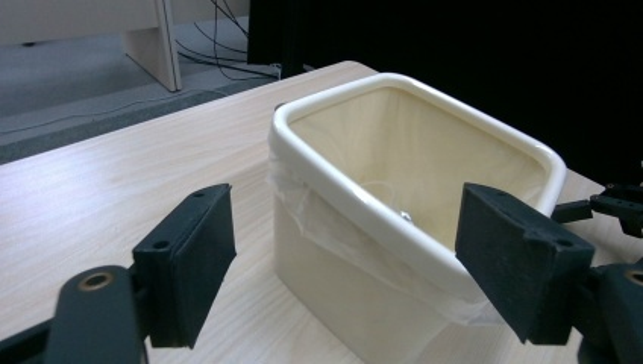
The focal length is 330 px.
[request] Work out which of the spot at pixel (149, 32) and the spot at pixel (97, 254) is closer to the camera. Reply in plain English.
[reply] The spot at pixel (97, 254) is in front.
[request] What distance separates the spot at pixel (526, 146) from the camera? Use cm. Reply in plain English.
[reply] Around 23.9 cm.
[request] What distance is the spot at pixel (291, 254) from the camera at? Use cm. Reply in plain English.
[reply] Maybe 25.1 cm.
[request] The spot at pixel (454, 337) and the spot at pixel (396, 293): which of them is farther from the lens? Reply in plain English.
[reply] I'd go with the spot at pixel (454, 337).
